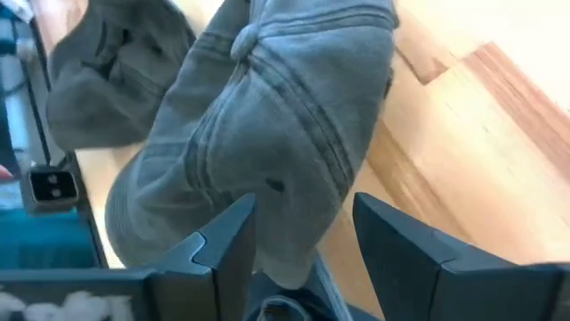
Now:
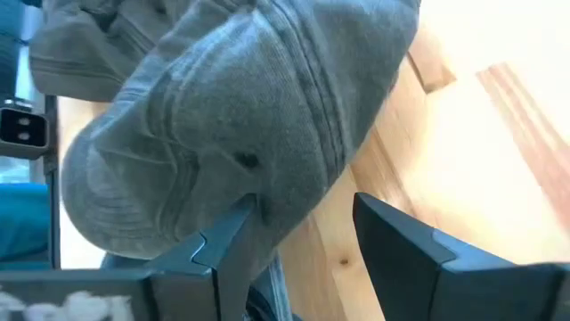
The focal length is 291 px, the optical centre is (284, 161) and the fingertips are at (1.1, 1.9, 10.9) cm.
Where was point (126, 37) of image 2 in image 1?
[130, 82]
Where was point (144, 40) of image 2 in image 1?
[149, 83]
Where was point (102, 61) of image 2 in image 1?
[116, 111]
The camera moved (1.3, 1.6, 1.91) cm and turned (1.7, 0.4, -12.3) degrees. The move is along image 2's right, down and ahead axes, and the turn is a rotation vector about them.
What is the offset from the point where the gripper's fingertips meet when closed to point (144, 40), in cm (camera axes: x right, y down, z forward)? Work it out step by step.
Match in image 1: (149, 83)
Lens distortion: small
Without the rotation = (149, 83) rotated by (-1.7, -0.4, 12.3) degrees = (166, 65)
Shift in y = 65 − 40 = 25 px
Pixels from centre = 65 − 161 = -96 px
Depth = (focal length × move down − pixels from centre × move ahead) ÷ shift = (291 × 1.6 − (-96) × 1.91) ÷ 25 = (465.6 − (-183.36)) ÷ 25 = 648.96 ÷ 25 = 26.0 cm
Right of the camera = (x − centre x) × depth ÷ focal length = (144 − 284) × 26.0 ÷ 291 = -12.5 cm
Down from the camera = (y − centre y) × depth ÷ focal length = (40 − 161) × 26.0 ÷ 291 = -10.8 cm
Offset = (right, down, depth) − fingertips = (-12.5, -10.8, 26.0) − (1.1, 1.9, 10.9) = (-13.6, -12.7, 15.1) cm
Between the fingers? no
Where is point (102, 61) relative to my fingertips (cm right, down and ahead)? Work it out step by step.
Match in image 1: (116, 111)
Lens distortion: small
Without the rotation = (116, 111) rotated by (-1.7, -0.4, 12.3) degrees = (128, 85)
Shift in x = 128 − 102 = 26 px
Pixels from centre = 128 − 284 = -156 px
Depth = (focal length × move right − pixels from centre × move ahead) ÷ shift = (291 × 1.3 − (-156) × 1.91) ÷ 26 = (378.3 − (-297.96)) ÷ 26 = 676.26 ÷ 26 = 26.0 cm
Right of the camera ≈ -16.4 cm
Down from the camera ≈ -9.0 cm
Offset = (right, down, depth) − fingertips = (-16.4, -9.0, 26.0) − (1.1, 1.9, 10.9) = (-17.5, -10.9, 15.1) cm
Between the fingers? no
